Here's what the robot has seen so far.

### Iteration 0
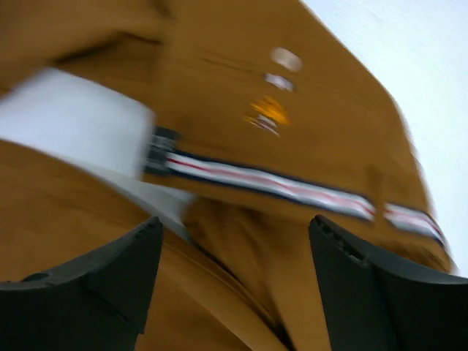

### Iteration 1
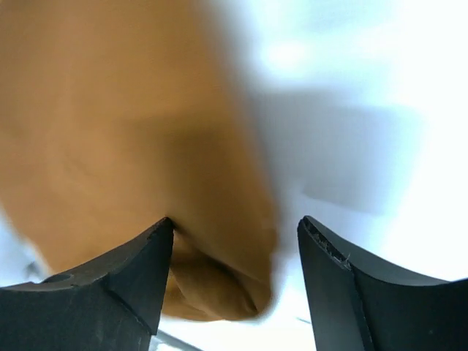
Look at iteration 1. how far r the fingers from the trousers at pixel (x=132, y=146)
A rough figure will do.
75 mm
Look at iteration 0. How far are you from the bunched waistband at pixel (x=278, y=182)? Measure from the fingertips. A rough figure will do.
85 mm
